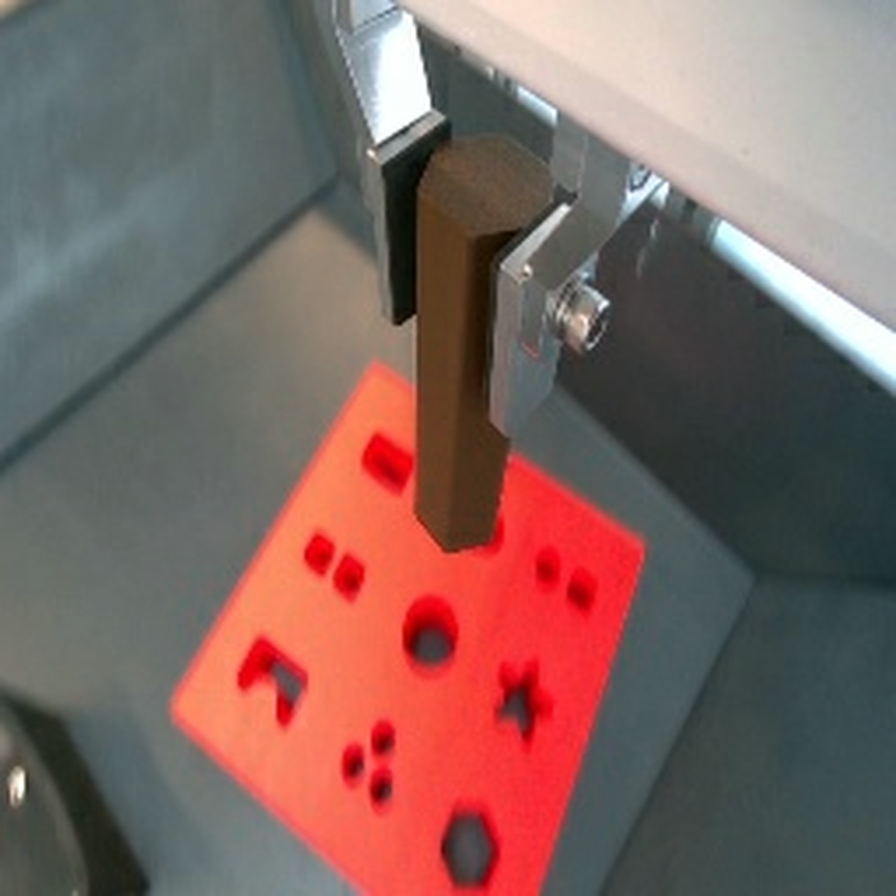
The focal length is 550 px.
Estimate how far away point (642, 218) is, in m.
0.38
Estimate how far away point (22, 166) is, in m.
0.44
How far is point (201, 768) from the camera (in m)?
0.37
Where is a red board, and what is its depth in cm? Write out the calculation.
Location: (397, 701)
Edges: (257, 557), (579, 756)
Size in the image = √((579 − 257)² + (756 − 557)²) = 379 px
Physical size ≈ 22.9 cm
Depth = focal length × physical size / size in the image = 550 × 22.9 / 379 = 33.2 cm
